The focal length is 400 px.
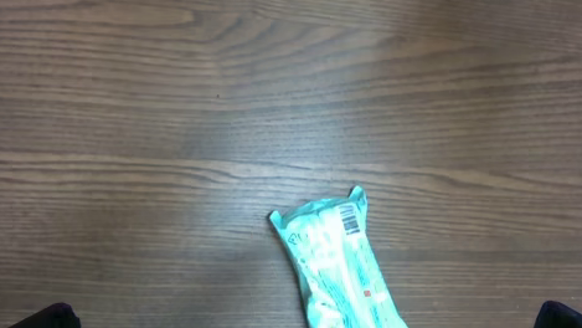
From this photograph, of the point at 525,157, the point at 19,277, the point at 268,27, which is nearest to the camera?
the point at 19,277

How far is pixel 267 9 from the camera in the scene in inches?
13.71

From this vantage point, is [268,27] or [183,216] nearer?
[183,216]

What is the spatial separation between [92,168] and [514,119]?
0.373m

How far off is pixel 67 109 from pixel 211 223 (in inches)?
5.49

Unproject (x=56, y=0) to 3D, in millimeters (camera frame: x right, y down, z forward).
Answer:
(-182, -126, 317)

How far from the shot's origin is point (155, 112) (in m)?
0.321

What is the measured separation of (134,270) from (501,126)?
0.346 metres

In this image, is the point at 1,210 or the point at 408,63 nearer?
the point at 1,210

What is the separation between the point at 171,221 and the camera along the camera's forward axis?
12.35 inches

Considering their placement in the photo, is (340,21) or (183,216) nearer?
(183,216)

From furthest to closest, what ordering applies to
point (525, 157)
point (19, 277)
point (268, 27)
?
point (525, 157)
point (268, 27)
point (19, 277)

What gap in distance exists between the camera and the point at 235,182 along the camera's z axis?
0.326 metres

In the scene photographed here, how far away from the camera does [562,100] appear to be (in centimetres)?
39.5

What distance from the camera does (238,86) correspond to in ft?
1.102

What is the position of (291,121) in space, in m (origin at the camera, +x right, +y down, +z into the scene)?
(0.000, -0.035, 0.341)

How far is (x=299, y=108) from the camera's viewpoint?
343mm

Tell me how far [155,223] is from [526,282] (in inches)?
13.17

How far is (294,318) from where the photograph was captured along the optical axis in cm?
32.2

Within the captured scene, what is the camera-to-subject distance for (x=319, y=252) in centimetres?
30.8

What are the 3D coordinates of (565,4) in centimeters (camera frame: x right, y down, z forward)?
(27.5, -16.0, 40.8)

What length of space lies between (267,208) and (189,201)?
0.062m

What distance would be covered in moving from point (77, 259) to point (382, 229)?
0.802 ft
